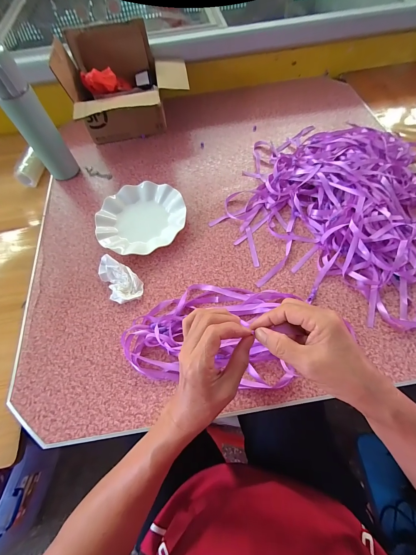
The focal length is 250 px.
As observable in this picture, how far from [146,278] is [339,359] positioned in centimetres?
34.4

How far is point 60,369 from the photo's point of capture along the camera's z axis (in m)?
0.40

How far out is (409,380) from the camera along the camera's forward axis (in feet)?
1.18

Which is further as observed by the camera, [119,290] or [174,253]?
[174,253]

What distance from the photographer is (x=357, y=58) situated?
0.70 metres

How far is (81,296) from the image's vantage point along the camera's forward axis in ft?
1.51

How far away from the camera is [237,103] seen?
688 mm

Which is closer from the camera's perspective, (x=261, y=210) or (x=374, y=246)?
(x=374, y=246)

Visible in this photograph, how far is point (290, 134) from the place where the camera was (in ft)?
2.06

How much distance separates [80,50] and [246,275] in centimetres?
65.1

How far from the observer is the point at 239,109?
26.71 inches

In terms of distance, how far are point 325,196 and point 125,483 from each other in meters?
0.56

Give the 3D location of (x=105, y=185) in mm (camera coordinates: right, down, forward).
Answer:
(-243, -216, 583)

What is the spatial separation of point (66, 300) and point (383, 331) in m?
0.55

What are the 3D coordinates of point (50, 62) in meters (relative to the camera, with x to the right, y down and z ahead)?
(-0.314, -0.430, 0.494)

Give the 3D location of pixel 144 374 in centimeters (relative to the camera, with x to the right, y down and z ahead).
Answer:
(-9.9, 15.2, 38.7)

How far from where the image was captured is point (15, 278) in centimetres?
53.7

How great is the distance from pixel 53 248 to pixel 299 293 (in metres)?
0.49

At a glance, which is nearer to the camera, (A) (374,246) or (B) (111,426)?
(B) (111,426)

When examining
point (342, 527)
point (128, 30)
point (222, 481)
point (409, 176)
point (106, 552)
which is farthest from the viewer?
point (128, 30)

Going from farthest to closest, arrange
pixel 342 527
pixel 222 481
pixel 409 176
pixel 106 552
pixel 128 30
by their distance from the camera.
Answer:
pixel 128 30 → pixel 409 176 → pixel 222 481 → pixel 342 527 → pixel 106 552

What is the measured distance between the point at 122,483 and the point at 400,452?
0.30m

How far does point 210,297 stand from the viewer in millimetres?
437
